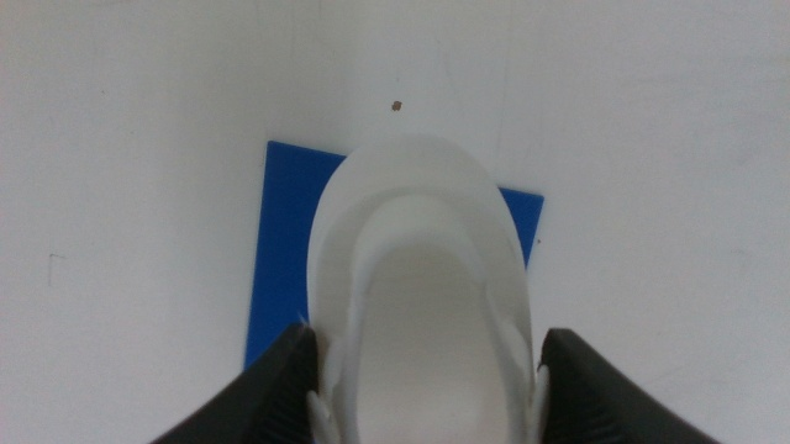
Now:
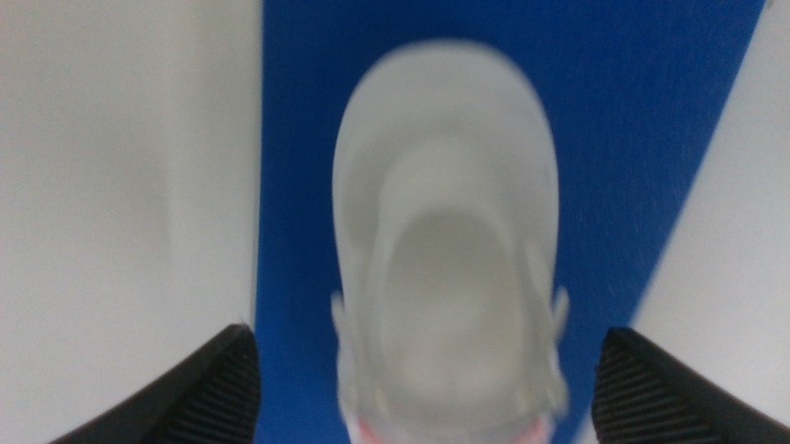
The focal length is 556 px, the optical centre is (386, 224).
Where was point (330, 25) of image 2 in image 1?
[294, 257]
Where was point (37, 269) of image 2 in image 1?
[110, 385]
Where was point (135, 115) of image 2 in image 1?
[181, 298]
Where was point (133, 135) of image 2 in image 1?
[179, 309]
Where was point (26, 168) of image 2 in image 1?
[115, 323]
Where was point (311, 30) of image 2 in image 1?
[284, 259]
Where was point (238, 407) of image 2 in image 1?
on the gripper
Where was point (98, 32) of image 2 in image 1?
[167, 252]
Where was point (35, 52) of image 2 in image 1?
[131, 260]
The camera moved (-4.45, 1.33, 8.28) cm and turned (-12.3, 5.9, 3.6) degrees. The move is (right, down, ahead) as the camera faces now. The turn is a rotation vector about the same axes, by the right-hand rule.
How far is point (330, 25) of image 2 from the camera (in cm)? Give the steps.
Match in image 1: (294, 257)
Lens distortion: small
Corrected for the turn = (294, 257) rotated by (12.3, -5.9, -3.6) degrees = (231, 144)
Disparity in y = 144 - 25 = 119 px
Pixels from centre = 144 - 224 = -80 px
Depth = (focal length * move down - pixels from centre * move ahead) / disparity = (556 * 1.33 - (-80) * 8.28) / 119 = (739.48 - (-662.4)) / 119 = 1401.88 / 119 = 11.8 cm
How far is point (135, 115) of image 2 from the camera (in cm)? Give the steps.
Match in image 1: (181, 298)
Lens distortion: small
Corrected for the turn = (181, 298) rotated by (12.3, -5.9, -3.6) degrees = (117, 194)
Disparity in y = 194 - 115 = 79 px
Pixels from centre = 194 - 224 = -30 px
Depth = (focal length * move down - pixels from centre * move ahead) / disparity = (556 * 1.33 - (-30) * 8.28) / 79 = (739.48 - (-248.4)) / 79 = 987.88 / 79 = 12.5 cm
